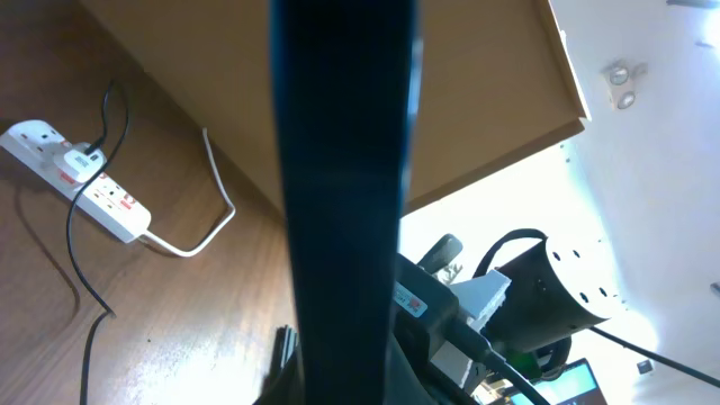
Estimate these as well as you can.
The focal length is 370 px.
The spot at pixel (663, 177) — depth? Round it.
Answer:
2.5 m
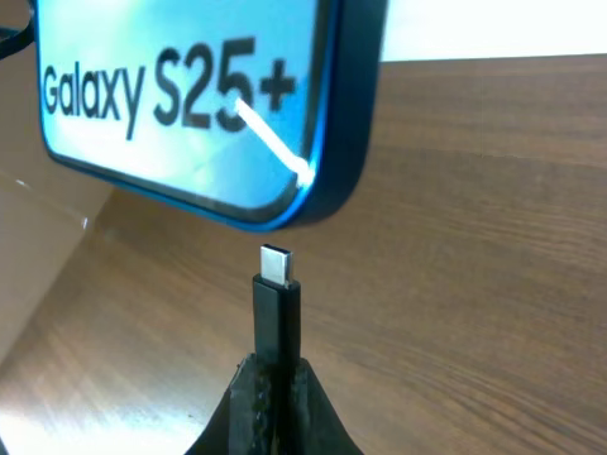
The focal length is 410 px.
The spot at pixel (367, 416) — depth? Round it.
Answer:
0.4 m
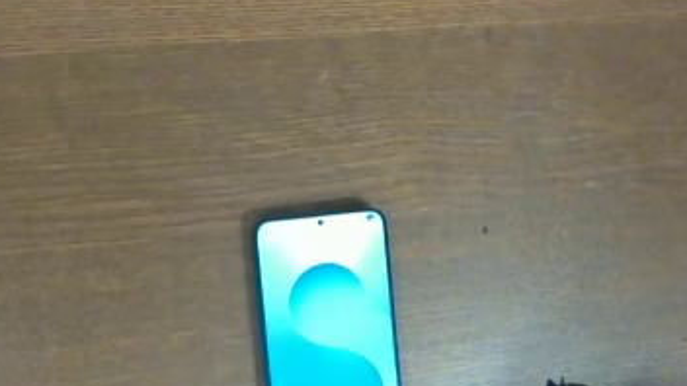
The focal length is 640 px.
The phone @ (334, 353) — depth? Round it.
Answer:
0.4 m
